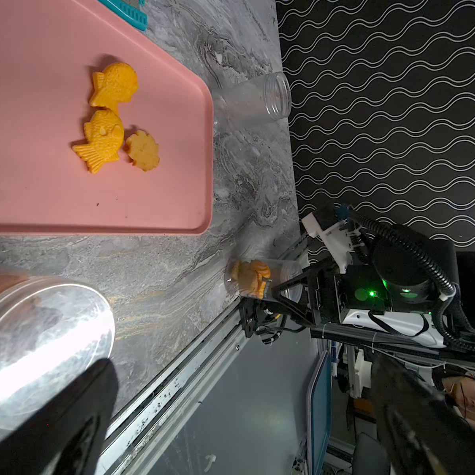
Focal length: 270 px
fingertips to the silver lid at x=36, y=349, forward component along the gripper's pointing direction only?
2.5 centimeters.
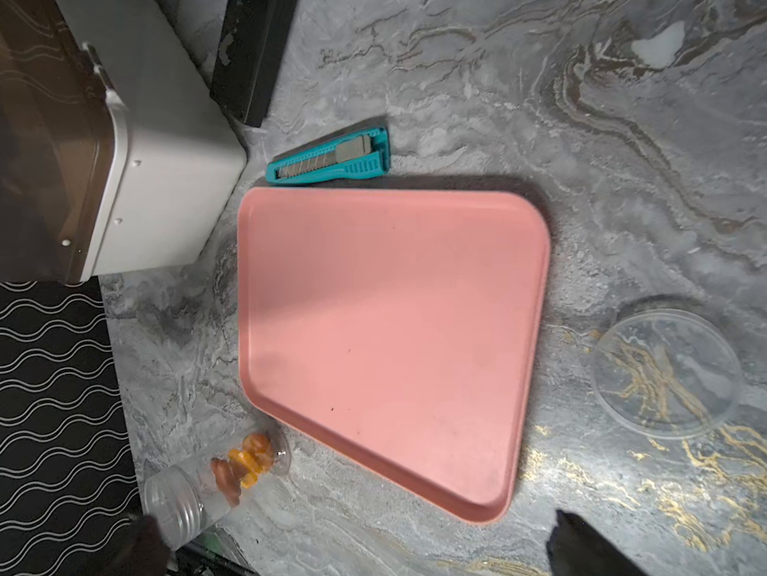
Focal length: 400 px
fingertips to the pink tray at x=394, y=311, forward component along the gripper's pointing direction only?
22.6 centimeters.
